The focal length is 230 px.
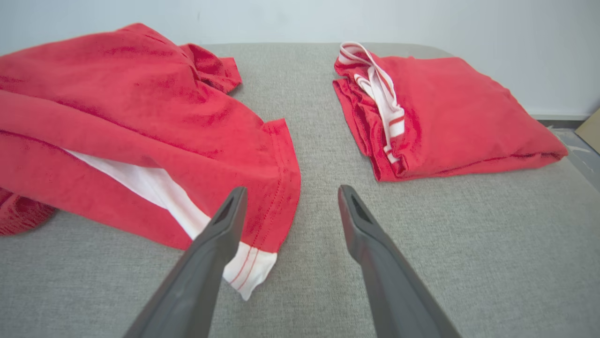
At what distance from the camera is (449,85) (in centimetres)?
23.8

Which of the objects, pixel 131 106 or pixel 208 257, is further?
pixel 131 106

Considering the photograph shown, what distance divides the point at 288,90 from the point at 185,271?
24.2 centimetres

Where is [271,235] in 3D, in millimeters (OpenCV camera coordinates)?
(-19, 33, 152)

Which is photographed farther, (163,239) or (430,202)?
(430,202)

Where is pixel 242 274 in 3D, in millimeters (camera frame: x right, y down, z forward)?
(-34, 52, 135)

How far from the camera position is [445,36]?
561mm

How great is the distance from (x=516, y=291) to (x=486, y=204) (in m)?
0.068

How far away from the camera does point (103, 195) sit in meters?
0.149

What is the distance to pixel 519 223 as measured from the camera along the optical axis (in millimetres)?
177

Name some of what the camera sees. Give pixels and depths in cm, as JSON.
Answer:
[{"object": "garment", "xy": [140, 118], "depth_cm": 16.5}]

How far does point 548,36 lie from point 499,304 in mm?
832

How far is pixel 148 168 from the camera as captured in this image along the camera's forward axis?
0.153 metres

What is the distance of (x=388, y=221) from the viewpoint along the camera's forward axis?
174 mm

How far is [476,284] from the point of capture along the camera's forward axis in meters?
0.150

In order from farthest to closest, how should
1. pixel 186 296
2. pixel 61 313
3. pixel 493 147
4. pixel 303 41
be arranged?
pixel 303 41 → pixel 493 147 → pixel 61 313 → pixel 186 296

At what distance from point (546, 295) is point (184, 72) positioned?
1.050 feet

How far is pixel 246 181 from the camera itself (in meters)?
0.157
